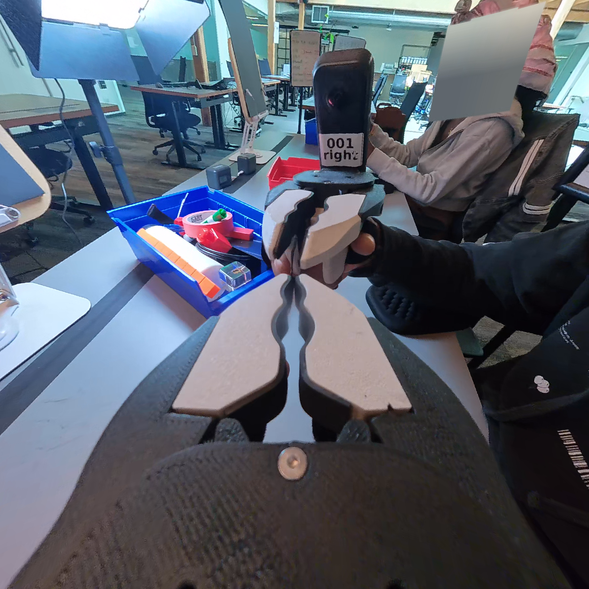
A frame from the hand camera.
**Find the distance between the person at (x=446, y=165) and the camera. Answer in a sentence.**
From where the picture was taken, the person at (x=446, y=165) is about 85.4 cm away.

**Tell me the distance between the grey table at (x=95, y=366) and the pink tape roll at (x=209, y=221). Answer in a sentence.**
The grey table at (x=95, y=366) and the pink tape roll at (x=209, y=221) sit about 29.2 cm from each other.

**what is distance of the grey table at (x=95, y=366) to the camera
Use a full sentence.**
The distance between the camera and the grey table at (x=95, y=366) comes out to 33.7 cm.

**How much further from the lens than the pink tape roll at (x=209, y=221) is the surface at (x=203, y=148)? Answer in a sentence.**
The distance from the camera to the surface at (x=203, y=148) exceeds that to the pink tape roll at (x=209, y=221) by 309.4 cm.

